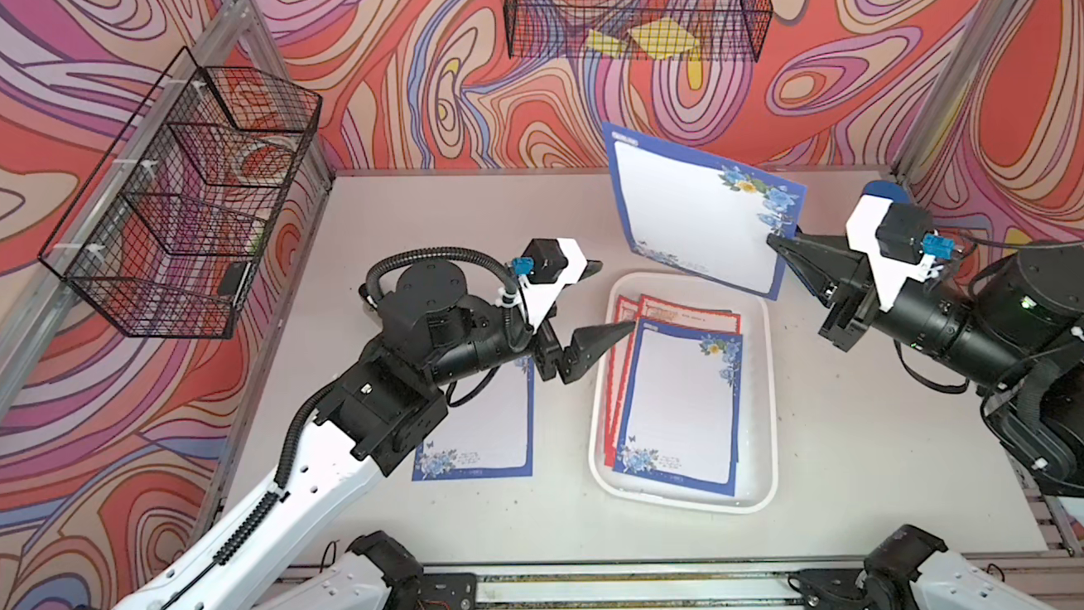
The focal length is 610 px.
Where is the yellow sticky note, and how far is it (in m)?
(661, 37), 0.926 m
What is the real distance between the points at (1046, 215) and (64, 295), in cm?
122.7
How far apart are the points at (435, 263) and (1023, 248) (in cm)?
43.4
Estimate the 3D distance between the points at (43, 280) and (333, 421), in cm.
37.1
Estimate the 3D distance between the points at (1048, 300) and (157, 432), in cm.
96.7
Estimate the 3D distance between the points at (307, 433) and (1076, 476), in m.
0.552
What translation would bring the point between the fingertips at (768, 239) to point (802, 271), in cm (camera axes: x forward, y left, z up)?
-0.6, -2.8, -2.7
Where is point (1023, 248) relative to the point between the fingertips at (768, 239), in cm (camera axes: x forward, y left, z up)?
-12.9, -13.1, -0.3
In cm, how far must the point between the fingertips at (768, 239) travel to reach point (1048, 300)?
20.4
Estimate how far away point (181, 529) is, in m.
0.832
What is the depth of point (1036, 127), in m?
0.897
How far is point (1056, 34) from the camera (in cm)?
85.5
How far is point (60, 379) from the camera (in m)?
0.646
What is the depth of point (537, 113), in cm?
116.2
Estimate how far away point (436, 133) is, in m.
1.197
